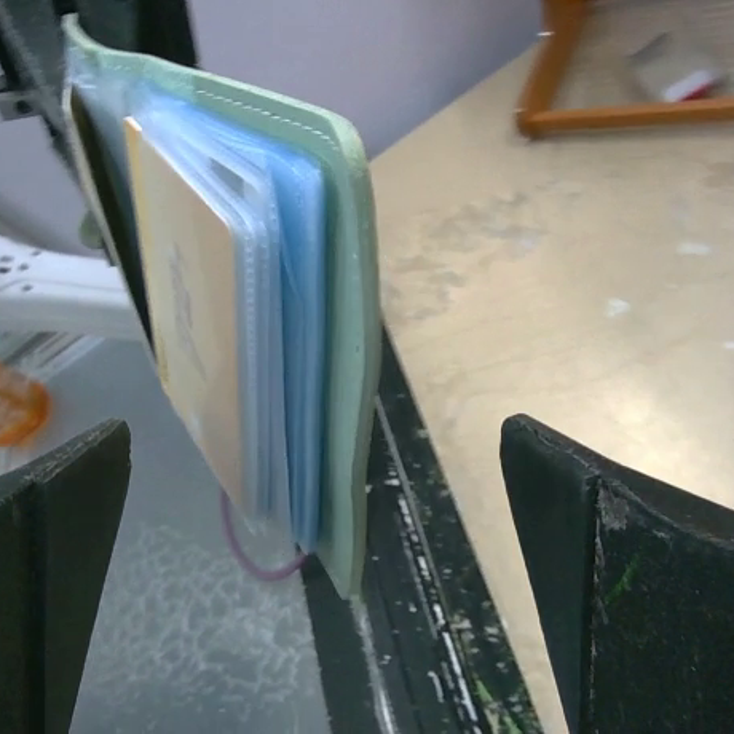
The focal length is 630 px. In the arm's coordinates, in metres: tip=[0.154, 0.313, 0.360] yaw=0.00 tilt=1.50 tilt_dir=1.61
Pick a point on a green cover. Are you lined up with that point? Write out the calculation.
Green cover: at (107, 75)
Going straight down, the gripper lands at: (624, 641)
Offset right in the picture ≈ -0.013 m
Offset up in the picture ≈ 0.067 m
Picture right, in the arm's axes = (cos(yaw), sin(yaw)) = (cos(0.00), sin(0.00)) = (1.000, 0.000)
Picture up, in the arm's axes = (-sin(yaw), cos(yaw)) = (0.000, 1.000)
Move = offset right * picture right + offset up * picture up = -0.013 * (1.000, 0.000) + 0.067 * (0.000, 1.000) = (-0.013, 0.067) m
New position = tip + move = (0.154, 0.313) + (-0.013, 0.067) = (0.141, 0.380) m
Length of the move = sqrt((-0.013)^2 + 0.067^2) = 0.068 m
Lined up (within 0.02 m)? 0.068 >= 0.02, so no
